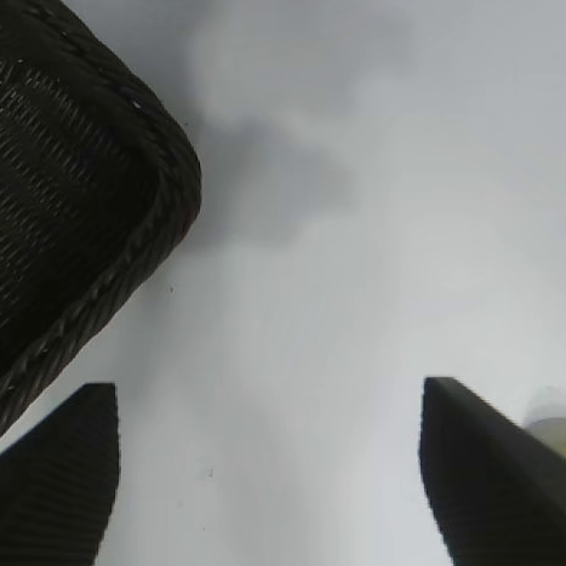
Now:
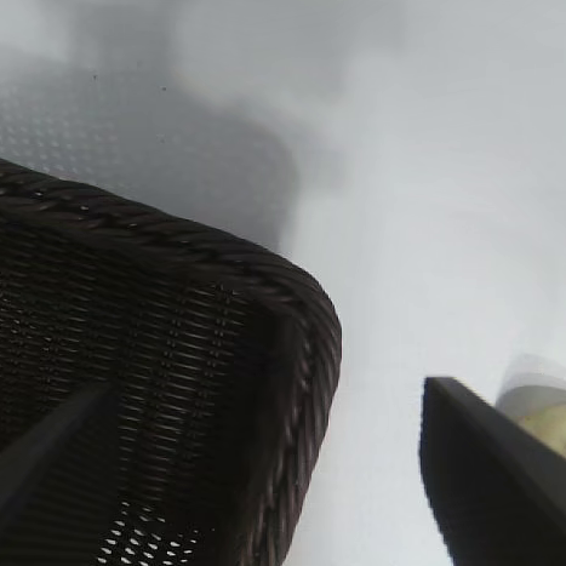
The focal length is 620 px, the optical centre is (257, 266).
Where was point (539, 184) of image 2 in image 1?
[560, 216]
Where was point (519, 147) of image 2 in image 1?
[538, 179]
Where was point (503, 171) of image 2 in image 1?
[523, 203]
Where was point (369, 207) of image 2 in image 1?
[389, 239]
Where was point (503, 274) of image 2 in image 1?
[525, 305]
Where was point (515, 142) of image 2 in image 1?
[534, 174]
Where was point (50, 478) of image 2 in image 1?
on the gripper
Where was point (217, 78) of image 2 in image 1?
[239, 115]
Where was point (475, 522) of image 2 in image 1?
on the gripper
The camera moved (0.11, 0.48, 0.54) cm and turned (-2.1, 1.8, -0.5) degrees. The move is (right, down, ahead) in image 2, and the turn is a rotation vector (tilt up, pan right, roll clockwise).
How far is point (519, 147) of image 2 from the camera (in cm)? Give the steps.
Match in image 1: (538, 179)
Lens distortion: small
Corrected for the turn = (538, 179) rotated by (2.1, -1.8, 0.5) degrees = (517, 159)
Shift in y = 159 - 147 = 12 px
Pixels from centre = 159 - 266 = -107 px
Depth = (focal length × move down - pixels from centre × move ahead) / shift = (620 × 0.48 - (-107) × 0.54) / 12 = (297.6 - (-57.78)) / 12 = 355.38 / 12 = 29.6 cm
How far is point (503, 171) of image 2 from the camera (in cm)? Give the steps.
Match in image 1: (523, 203)
Lens distortion: small
Corrected for the turn = (523, 203) rotated by (2.1, -1.8, 0.5) degrees = (502, 183)
Shift in y = 183 - 171 = 12 px
Pixels from centre = 183 - 266 = -83 px
Depth = (focal length × move down - pixels from centre × move ahead) / shift = (620 × 0.48 - (-83) × 0.54) / 12 = (297.6 - (-44.82)) / 12 = 342.42 / 12 = 28.5 cm
